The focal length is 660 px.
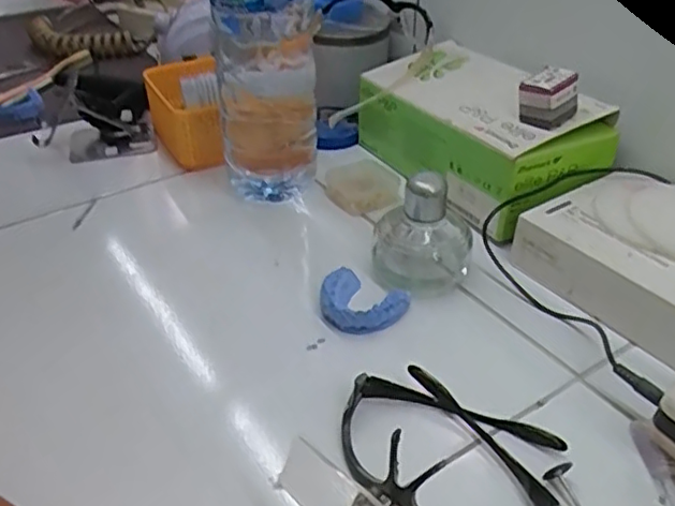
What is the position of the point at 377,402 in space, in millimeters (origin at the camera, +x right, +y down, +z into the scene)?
(24, 93, 411)

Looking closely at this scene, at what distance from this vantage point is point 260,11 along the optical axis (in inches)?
19.89

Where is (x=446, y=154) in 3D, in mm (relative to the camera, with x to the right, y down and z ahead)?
(94, -84, 572)

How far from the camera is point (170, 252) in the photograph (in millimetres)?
701

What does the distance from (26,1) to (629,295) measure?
1358 millimetres

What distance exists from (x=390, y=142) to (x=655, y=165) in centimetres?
24.2

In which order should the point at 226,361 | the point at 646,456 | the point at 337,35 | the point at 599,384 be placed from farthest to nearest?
1. the point at 226,361
2. the point at 337,35
3. the point at 599,384
4. the point at 646,456

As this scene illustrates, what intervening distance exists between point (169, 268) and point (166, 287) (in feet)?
0.093

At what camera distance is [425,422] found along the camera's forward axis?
1.332ft

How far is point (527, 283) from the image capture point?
0.492m

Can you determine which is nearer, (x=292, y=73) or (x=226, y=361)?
(x=292, y=73)

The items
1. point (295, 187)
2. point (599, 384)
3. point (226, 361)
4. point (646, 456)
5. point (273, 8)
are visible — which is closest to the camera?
point (646, 456)

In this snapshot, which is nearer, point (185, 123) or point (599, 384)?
point (599, 384)

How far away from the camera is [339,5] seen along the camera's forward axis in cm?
72.0

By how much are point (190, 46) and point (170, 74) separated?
0.730 ft

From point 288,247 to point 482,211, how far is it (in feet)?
0.664

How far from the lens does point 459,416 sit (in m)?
0.411

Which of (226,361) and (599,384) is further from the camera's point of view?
(226,361)

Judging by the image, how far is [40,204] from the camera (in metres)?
0.721

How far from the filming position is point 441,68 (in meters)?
0.652

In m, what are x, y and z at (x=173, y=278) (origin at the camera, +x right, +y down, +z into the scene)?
(-0.179, 0.027, 0.714)

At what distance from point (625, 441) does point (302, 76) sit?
0.368 meters

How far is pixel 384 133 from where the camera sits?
0.675 m
